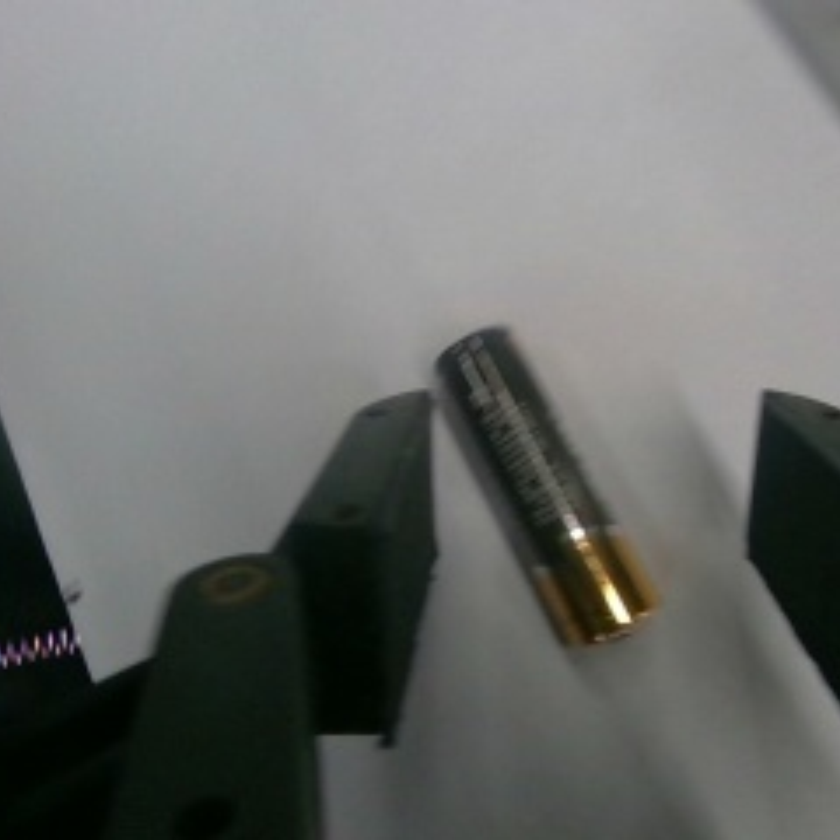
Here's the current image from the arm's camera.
Depth estimate for the black AA battery at pixel 544,481, please. In cm, please. A rough figure will do. Just the number.
11

How long is it, the black AA battery at pixel 544,481? In cm, please. A rough figure will do. Just the number.
5

